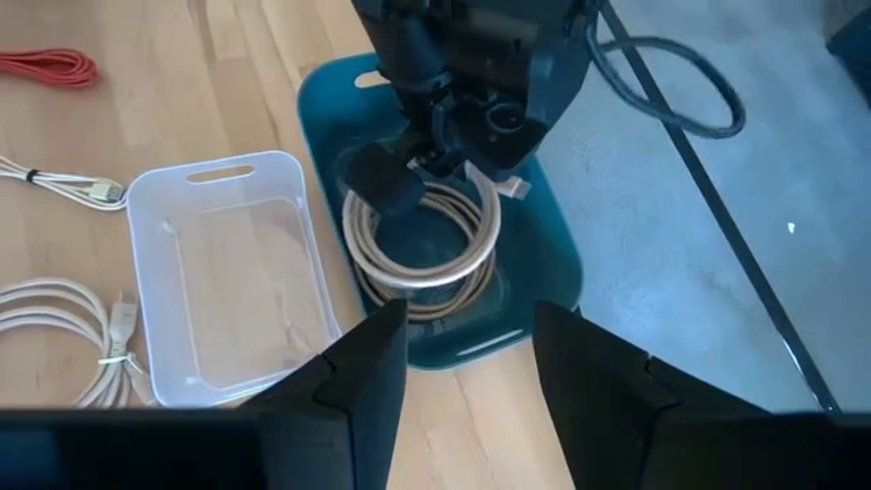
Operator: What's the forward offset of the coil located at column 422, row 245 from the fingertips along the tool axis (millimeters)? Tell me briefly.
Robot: Estimated 343 mm.
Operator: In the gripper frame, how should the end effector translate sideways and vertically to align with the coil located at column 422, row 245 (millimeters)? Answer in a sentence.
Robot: You'd move 23 mm left and 110 mm down.
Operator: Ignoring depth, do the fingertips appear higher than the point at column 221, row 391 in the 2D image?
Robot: Yes.
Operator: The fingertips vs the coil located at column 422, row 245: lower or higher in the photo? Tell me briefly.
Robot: In the photo, the fingertips appear lower than the coil located at column 422, row 245.
